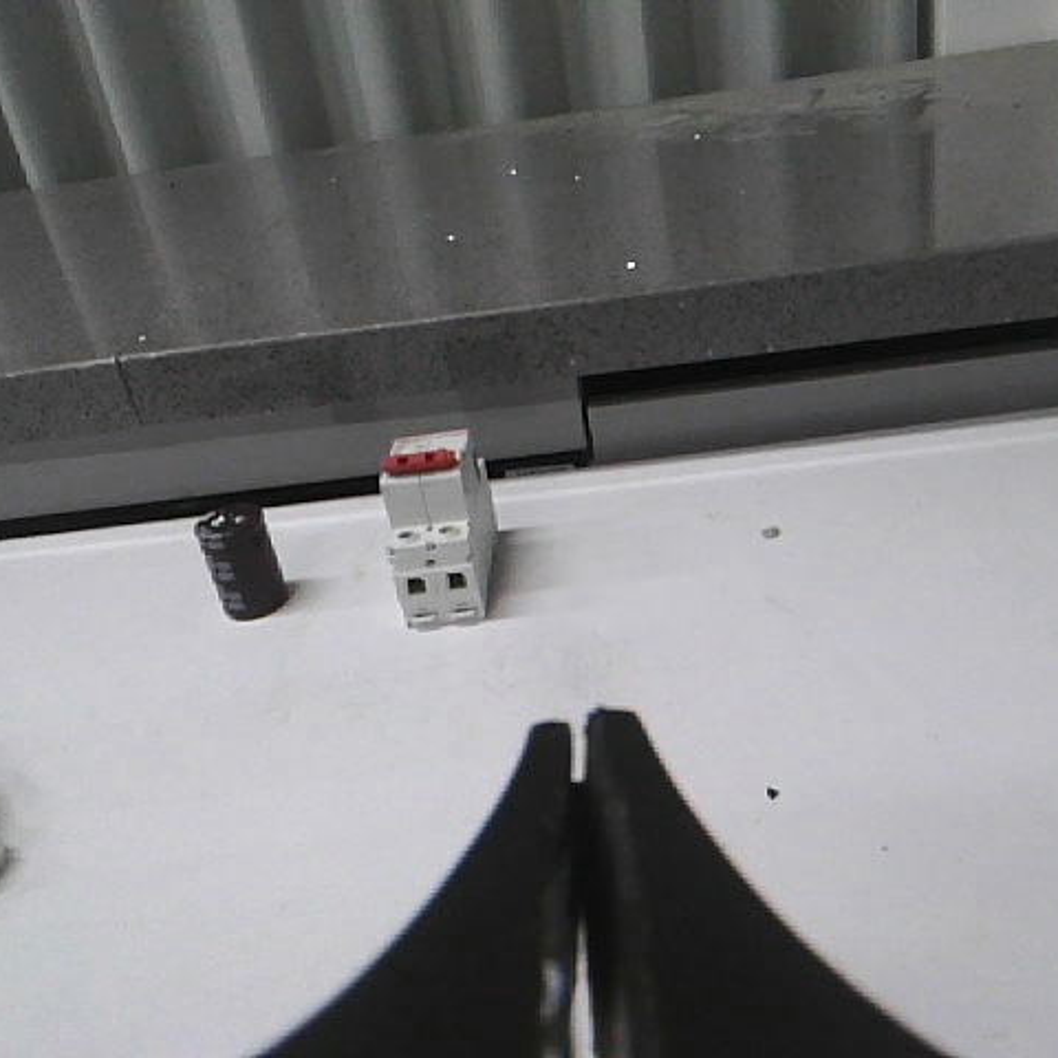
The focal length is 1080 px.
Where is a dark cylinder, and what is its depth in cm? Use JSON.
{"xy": [232, 538], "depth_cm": 48.2}
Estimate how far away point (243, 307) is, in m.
0.60
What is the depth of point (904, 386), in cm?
57.2
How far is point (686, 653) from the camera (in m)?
0.43
